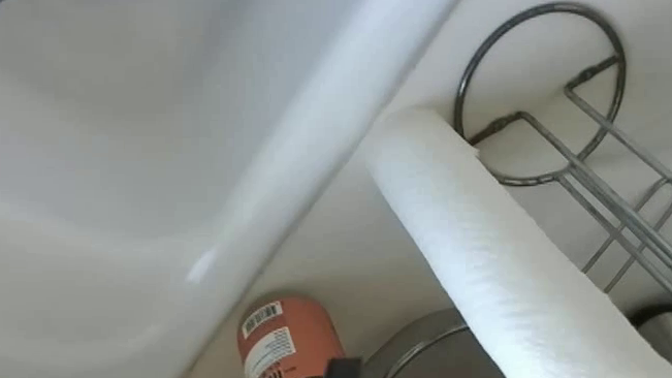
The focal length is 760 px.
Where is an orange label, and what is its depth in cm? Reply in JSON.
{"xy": [286, 331], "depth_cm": 48.3}
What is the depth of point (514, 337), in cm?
34.9
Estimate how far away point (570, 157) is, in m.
0.472
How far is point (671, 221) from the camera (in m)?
0.619
